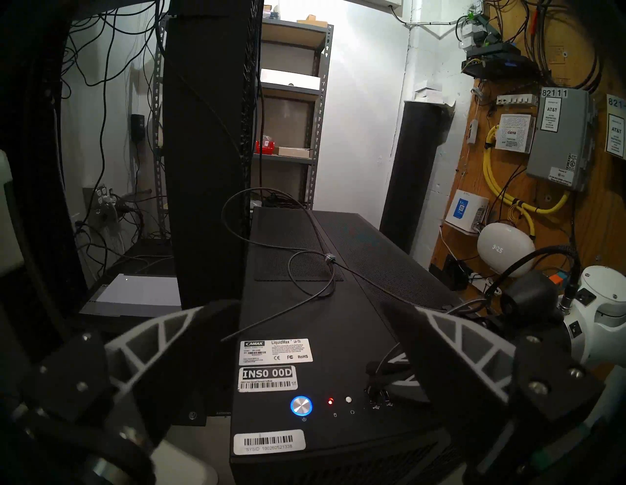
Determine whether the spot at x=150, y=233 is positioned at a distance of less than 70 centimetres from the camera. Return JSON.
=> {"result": false}
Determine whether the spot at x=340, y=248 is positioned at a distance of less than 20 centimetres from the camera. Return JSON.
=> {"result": false}
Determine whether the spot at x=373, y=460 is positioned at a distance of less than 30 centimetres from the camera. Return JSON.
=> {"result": true}
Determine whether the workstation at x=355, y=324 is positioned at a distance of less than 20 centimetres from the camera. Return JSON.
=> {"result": false}
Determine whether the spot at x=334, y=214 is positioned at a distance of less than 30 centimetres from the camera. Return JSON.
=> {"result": false}
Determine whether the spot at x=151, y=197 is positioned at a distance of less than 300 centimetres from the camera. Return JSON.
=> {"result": true}
